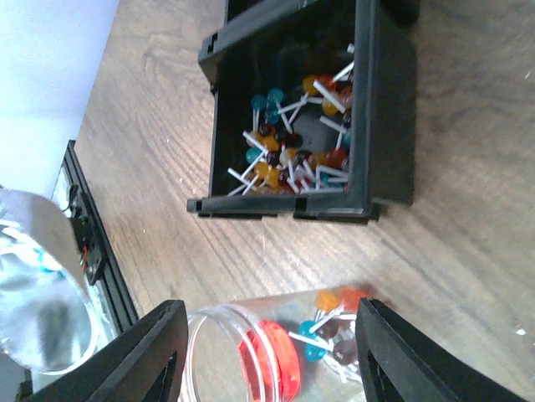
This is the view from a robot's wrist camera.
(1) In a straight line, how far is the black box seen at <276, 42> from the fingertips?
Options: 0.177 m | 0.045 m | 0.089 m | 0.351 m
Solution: 0.177 m
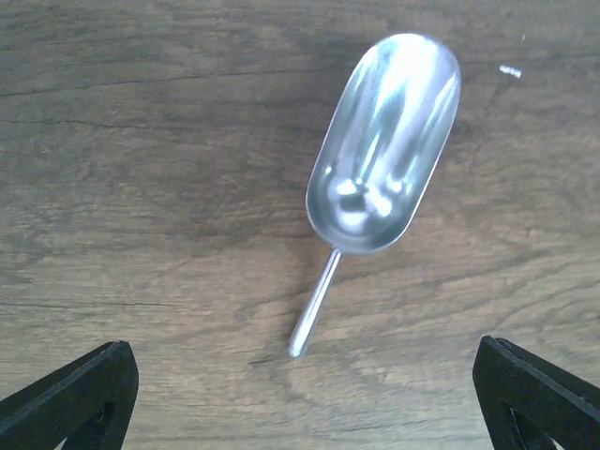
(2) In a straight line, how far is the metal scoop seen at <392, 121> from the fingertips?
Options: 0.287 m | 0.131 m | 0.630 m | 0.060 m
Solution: 0.131 m
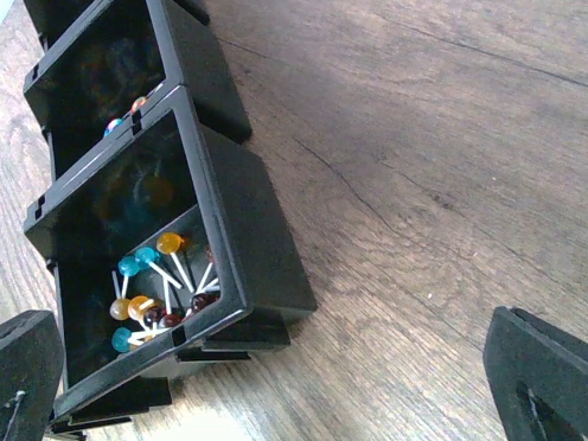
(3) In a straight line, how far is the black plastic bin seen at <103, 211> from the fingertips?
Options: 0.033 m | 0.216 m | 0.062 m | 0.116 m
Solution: 0.216 m
